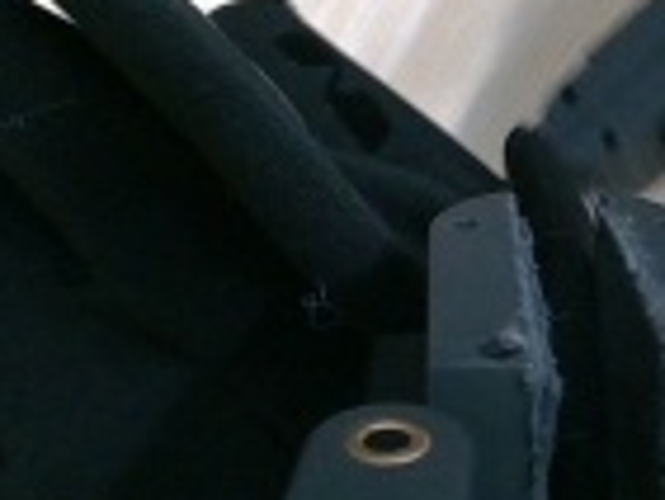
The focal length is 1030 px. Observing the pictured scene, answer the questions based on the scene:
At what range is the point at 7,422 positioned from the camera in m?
0.14

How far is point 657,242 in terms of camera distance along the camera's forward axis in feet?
0.32

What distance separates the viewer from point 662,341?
79 mm

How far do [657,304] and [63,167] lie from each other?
0.264ft

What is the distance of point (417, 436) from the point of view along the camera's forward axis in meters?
0.07

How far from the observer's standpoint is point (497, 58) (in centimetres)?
22.6

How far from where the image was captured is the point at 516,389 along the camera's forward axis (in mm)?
82

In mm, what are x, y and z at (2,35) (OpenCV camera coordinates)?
(-41, -27, 135)

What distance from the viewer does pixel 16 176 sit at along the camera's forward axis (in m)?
0.14

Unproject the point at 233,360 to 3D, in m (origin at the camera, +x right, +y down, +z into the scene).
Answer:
(-0.012, 0.014, 0.132)

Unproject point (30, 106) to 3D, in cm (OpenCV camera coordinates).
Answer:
(-3.7, -1.8, 13.4)

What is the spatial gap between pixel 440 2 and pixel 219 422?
0.13 meters

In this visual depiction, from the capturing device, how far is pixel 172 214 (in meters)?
0.14

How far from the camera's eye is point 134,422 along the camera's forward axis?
0.13 m
